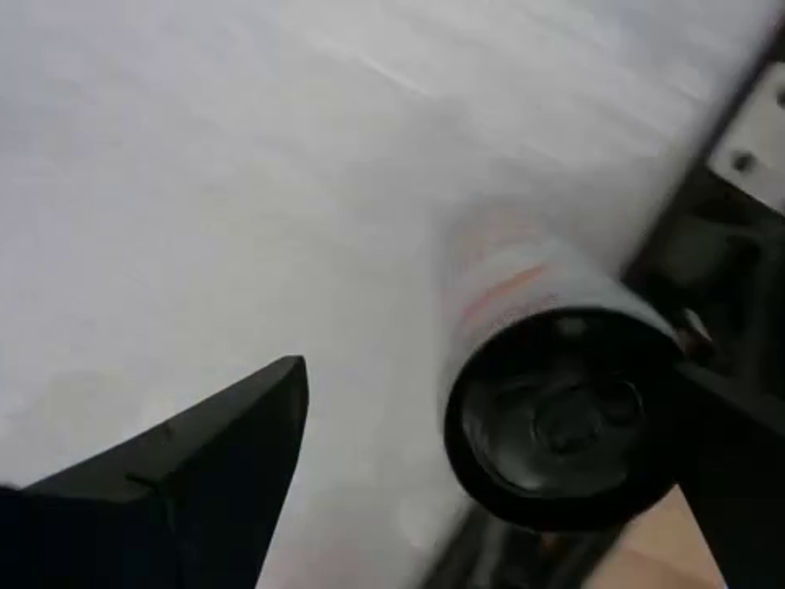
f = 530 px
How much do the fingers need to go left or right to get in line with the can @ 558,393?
Right by 1.5 centimeters
